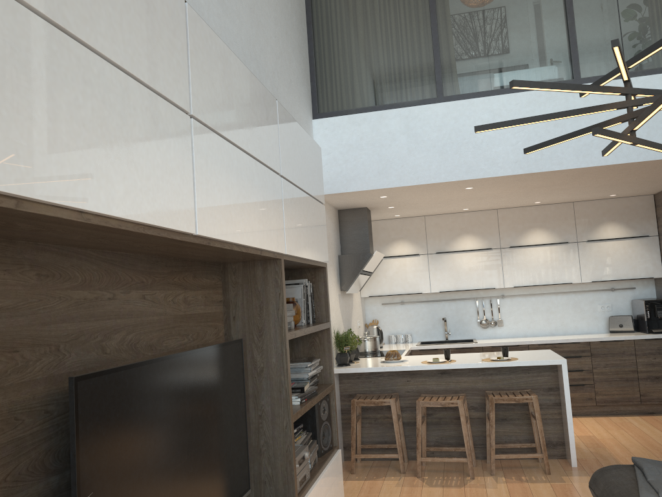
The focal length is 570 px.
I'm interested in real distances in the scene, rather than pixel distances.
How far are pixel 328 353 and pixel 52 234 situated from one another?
247 centimetres

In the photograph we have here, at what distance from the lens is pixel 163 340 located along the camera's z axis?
7.30 ft

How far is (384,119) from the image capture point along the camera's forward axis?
5101mm

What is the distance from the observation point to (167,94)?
1700mm

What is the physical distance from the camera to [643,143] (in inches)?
89.7

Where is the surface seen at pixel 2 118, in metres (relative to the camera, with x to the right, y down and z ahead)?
(-0.60, -0.24, 1.05)

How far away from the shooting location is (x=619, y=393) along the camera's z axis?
6.20m

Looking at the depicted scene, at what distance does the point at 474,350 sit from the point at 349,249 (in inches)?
75.1

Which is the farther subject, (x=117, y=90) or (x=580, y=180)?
(x=580, y=180)

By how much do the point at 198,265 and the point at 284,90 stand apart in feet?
7.27

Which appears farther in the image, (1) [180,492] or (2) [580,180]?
(2) [580,180]

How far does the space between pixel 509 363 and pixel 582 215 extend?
2753 millimetres

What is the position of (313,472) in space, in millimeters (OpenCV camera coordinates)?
(-97, 1222, 3136)

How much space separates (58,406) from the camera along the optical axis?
161 cm

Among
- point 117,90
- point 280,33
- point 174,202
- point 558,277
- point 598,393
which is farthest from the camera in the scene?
point 558,277

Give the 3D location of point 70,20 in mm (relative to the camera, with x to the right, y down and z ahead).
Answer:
(-578, -505, 1271)

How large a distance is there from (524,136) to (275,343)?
3.15 meters

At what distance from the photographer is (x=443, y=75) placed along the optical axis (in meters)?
5.06

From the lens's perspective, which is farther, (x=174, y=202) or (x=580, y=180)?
(x=580, y=180)

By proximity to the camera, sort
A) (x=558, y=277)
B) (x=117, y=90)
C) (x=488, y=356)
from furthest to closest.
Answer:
(x=558, y=277)
(x=488, y=356)
(x=117, y=90)

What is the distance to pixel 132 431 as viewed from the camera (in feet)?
5.65

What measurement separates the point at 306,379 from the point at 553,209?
449 centimetres

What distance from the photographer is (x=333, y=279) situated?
560cm
